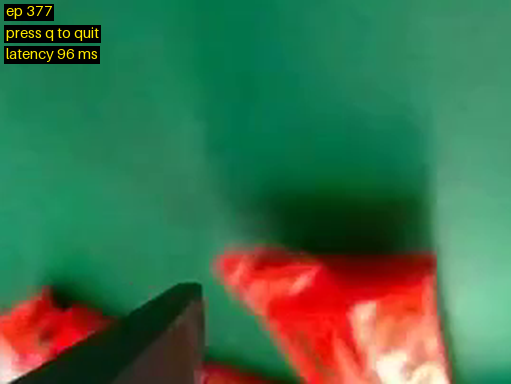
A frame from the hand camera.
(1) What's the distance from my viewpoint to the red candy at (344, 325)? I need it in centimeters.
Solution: Looks like 10.2 cm.
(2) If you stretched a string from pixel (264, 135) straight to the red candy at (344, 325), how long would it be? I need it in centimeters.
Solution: Somewhere around 3.4 cm.
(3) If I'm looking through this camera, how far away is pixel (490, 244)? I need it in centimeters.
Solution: Estimated at 10.9 cm.
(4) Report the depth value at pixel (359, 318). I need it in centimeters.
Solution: The camera is 10.1 cm from pixel (359, 318).
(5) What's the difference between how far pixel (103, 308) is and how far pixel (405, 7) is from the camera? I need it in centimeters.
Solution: 8.0 cm behind.
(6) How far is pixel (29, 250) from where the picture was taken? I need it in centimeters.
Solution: Depth: 14.0 cm.
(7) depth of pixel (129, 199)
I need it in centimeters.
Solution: 11.9 cm, roughly.
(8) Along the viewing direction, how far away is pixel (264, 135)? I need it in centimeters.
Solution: 9.8 cm from the camera.
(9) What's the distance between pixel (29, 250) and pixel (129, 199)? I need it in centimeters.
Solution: I'd say 3.6 cm.
